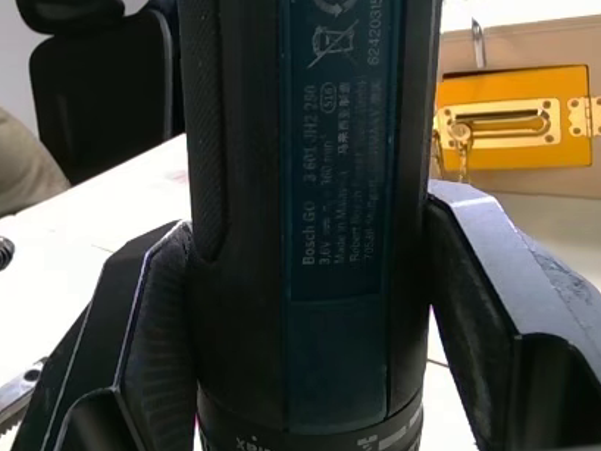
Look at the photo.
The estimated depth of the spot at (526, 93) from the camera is 34.8cm.
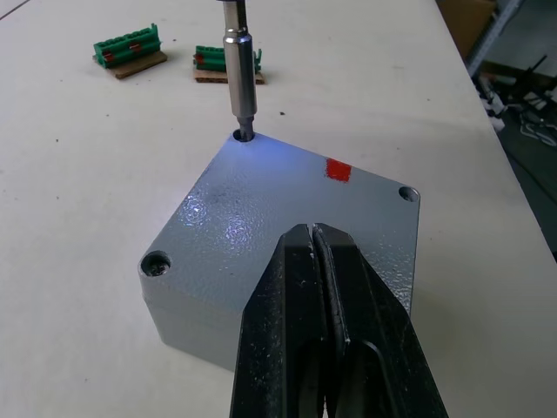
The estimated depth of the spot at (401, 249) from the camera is 11.2cm.
